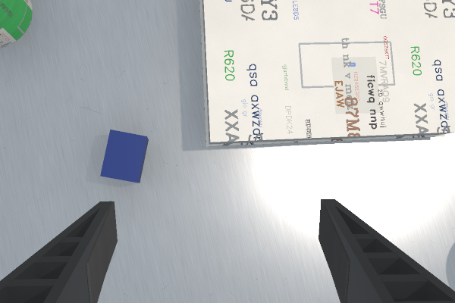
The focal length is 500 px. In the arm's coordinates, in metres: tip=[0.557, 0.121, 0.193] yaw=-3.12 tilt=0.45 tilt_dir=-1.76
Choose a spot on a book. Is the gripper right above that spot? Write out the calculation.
Book: pixel (331, 51)
Where the gripper would land: (193, 203)
Error right in the picture ≈ 0.092 m
Error up in the picture ≈ 0.102 m
Picture right, in the arm's axes = (cos(yaw), sin(yaw)) = (cos(-3.12), sin(-3.12)) = (-1.000, -0.022)
Picture up, in the arm's axes = (-sin(yaw), cos(yaw)) = (0.022, -1.000)
Move = error right * picture right + error up * picture up = 0.092 * (-1.000, -0.022) + 0.102 * (0.022, -1.000) = (-0.090, -0.104) m
Target = tip + move = (0.557, 0.121) + (-0.090, -0.104) = (0.467, 0.017) m
Distance to move = sqrt((-0.090)^2 + (-0.104)^2) = 0.138 m
Lined up (within 0.02 m)? 0.138 >= 0.02, so no
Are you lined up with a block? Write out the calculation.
Block: pixel (124, 156)
Where the gripper would land: (193, 203)
Error right in the picture ≈ -0.045 m
Error up in the picture ≈ 0.032 m
Picture right, in the arm's axes = (cos(yaw), sin(yaw)) = (cos(-3.12), sin(-3.12)) = (-1.000, -0.022)
Picture up, in the arm's axes = (-sin(yaw), cos(yaw)) = (0.022, -1.000)
Move = error right * picture right + error up * picture up = -0.045 * (-1.000, -0.022) + 0.032 * (0.022, -1.000) = (0.046, -0.031) m
Target = tip + move = (0.557, 0.121) + (0.046, -0.031) = (0.603, 0.090) m
Distance to move = sqrt(0.046^2 + (-0.031)^2) = 0.055 m
Lined up (within 0.02 m)? 0.055 >= 0.02, so no
